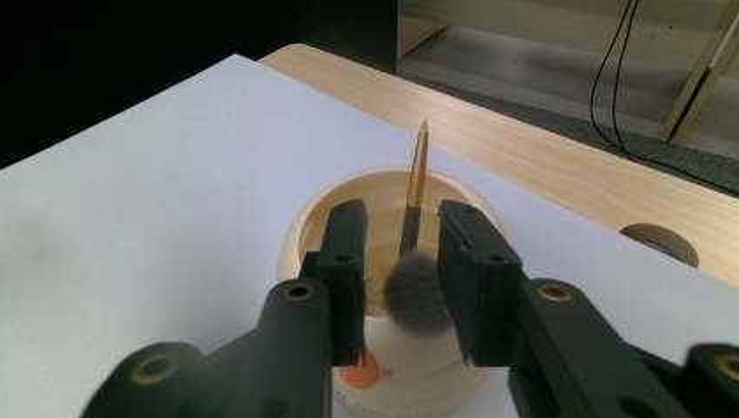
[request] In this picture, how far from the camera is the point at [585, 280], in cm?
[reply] 24.1 cm.
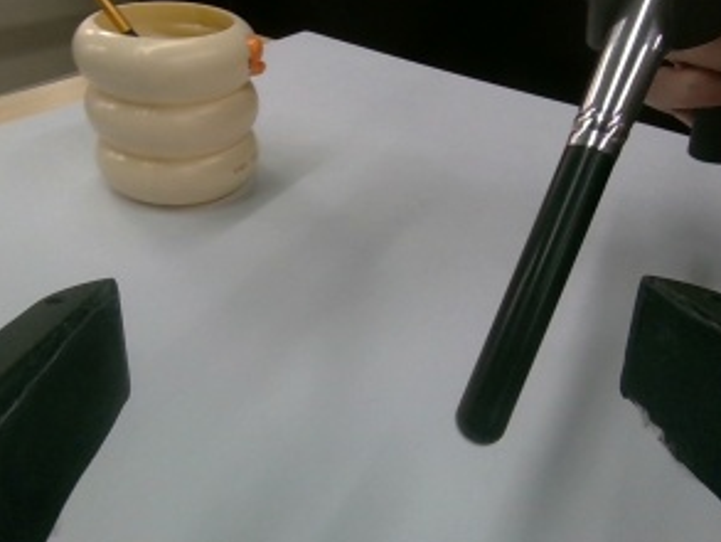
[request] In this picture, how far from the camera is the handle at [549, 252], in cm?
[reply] 13.2 cm.
